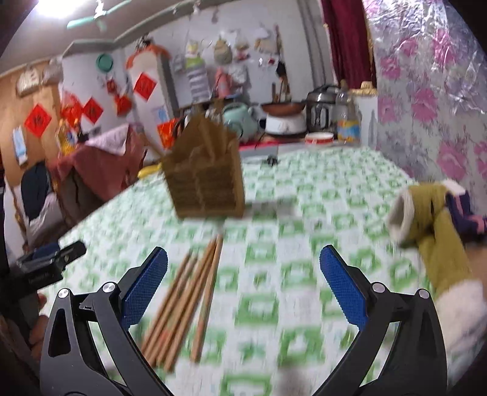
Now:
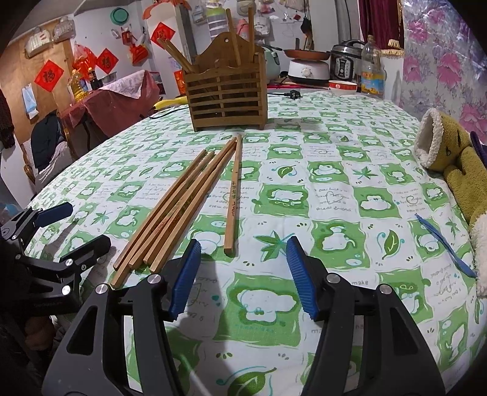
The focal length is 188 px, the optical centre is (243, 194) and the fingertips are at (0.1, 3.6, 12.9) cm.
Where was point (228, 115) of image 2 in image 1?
[208, 207]
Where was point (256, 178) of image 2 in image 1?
[235, 288]
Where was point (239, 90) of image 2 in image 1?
[216, 183]
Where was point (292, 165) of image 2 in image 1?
[267, 270]
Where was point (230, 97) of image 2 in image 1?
[208, 189]
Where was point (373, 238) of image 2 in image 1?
[331, 339]
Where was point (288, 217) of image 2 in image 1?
[261, 329]
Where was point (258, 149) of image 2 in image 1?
[237, 250]
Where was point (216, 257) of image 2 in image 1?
[209, 361]
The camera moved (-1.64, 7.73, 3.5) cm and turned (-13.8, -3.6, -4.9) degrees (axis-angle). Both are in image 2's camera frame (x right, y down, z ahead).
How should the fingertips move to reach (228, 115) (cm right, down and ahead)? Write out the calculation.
Same point in image 1: (208, 207)
Lens distortion: too large to triangulate
Depth by eye ≈ 32.0 cm
Right of the camera ≈ -2.8 cm
Down from the camera ≈ -14.5 cm
From the fingertips = (right, down, depth) − fingertips = (-2.8, -14.5, 32.0) − (0.1, 3.6, 12.9) = (-2.9, -18.1, 19.1) cm
Would closing now pinch that exact spot? no
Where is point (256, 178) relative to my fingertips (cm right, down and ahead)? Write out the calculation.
Same point in image 1: (235, 288)
Lens distortion: too large to triangulate
Depth by eye ≈ 19.2 cm
Right of the camera = (x − centre x) × depth ÷ focal length = (256 − 243) × 19.2 ÷ 188 = 1.3 cm
Down from the camera = (y − centre y) × depth ÷ focal length = (178 − 194) × 19.2 ÷ 188 = -1.6 cm
From the fingertips = (right, down, depth) − fingertips = (1.3, -1.6, 19.2) − (0.1, 3.6, 12.9) = (1.2, -5.2, 6.3) cm
Would closing now pinch that exact spot? no
